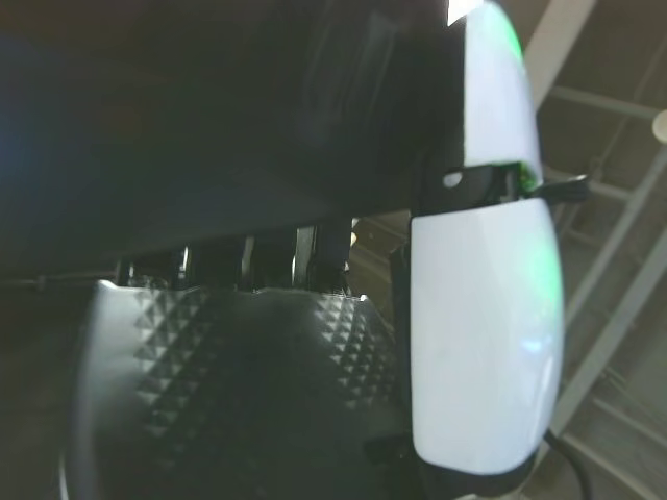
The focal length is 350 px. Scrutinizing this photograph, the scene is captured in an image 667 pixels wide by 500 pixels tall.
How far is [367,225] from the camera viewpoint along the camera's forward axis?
2180 millimetres

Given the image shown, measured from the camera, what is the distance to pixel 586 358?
6.292 ft

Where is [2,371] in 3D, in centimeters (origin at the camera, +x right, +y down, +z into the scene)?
(-43.1, 12.2, 42.0)

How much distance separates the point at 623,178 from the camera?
1795mm

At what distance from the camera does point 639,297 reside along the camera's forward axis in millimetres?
1805

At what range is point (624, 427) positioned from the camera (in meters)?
2.013

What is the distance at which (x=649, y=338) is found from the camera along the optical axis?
1.969 meters

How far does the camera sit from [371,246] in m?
2.176

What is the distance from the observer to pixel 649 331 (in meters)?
1.967

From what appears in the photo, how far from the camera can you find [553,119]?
1.867 meters
